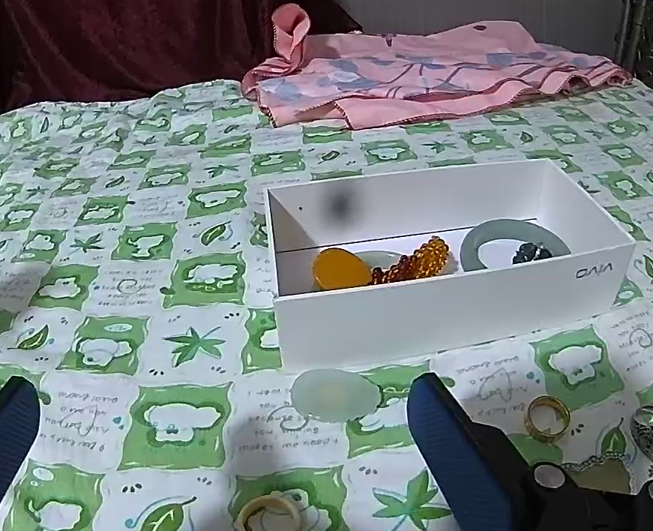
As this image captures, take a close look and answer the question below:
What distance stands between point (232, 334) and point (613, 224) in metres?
0.21

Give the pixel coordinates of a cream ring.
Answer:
(268,521)

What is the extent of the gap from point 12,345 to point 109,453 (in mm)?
102

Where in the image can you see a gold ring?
(546, 418)

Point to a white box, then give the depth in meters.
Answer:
[439, 319], 0.200 meters

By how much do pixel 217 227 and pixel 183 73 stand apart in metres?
0.38

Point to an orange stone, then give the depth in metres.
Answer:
(342, 267), 0.236 metres

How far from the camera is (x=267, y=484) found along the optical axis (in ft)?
0.54

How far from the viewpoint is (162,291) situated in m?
0.25

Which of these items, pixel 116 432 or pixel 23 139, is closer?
pixel 116 432

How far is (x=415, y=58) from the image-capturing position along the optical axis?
58.0cm

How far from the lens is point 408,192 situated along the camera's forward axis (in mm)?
269

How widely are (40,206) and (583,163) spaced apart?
1.589 feet

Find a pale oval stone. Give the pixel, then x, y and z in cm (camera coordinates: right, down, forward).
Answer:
(328, 395), at (0.2, 5.6, 19.5)

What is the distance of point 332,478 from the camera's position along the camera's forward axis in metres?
0.17

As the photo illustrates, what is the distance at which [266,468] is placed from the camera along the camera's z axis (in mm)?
169

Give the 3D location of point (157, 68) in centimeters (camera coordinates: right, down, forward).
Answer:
(-22.3, -27.3, 56.3)

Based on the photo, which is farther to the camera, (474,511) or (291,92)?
(291,92)

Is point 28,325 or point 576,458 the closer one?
point 576,458

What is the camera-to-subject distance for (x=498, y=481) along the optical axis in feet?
0.24

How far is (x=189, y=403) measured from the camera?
0.19 meters

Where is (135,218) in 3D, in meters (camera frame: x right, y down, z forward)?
(-0.141, -0.035, 0.320)

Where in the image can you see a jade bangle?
[514,244]
